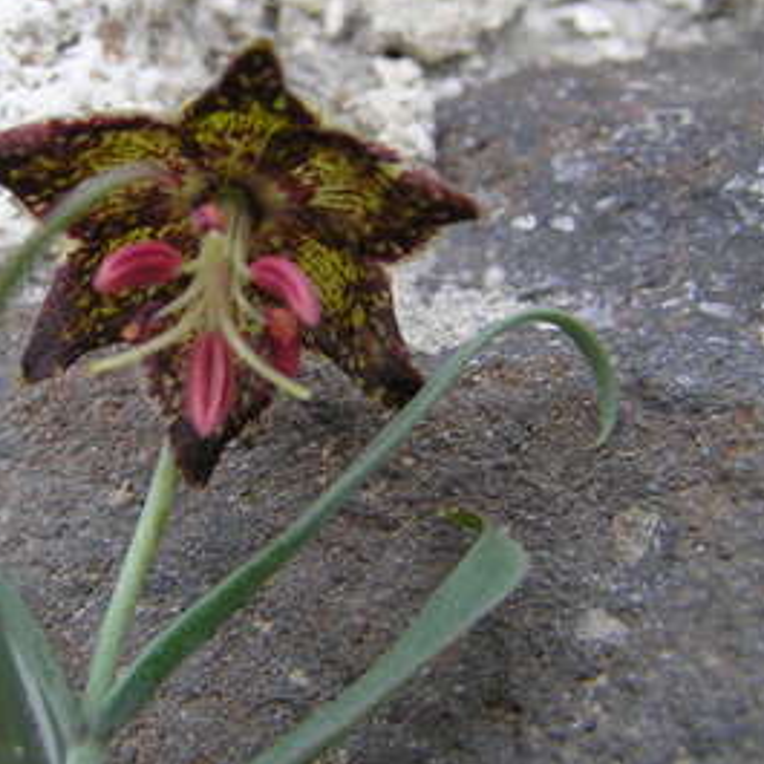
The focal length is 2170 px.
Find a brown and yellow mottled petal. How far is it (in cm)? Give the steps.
Location: (358, 194)
Edges: (260, 165), (474, 217)
Size in pixels = sqrt((474 - 260)^2 + (217 - 165)^2) = 220 px
Actual size ≈ 1.7 cm
Depth = focal length * actual size / size in pixels = 2170 * 1.7 / 220 = 16.8 cm
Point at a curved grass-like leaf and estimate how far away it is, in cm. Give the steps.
Location: (324, 511)
Edges: (87, 713), (578, 321)
Size in pixels = sqrt((578 - 87)^2 + (713 - 321)^2) = 628 px
Actual size ≈ 4.6 cm
Depth = focal length * actual size / size in pixels = 2170 * 4.6 / 628 = 15.9 cm
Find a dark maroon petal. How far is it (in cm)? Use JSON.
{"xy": [85, 160], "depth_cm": 16.8}
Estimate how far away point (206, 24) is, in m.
0.227
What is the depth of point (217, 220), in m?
0.169
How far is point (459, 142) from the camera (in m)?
0.215
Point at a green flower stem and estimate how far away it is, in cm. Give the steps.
Location: (131, 578)
Edges: (87, 716), (171, 451)
Size in pixels = sqrt((171 - 87)^2 + (716 - 451)^2) = 278 px
Actual size ≈ 2.2 cm
Depth = focal length * actual size / size in pixels = 2170 * 2.2 / 278 = 17.2 cm
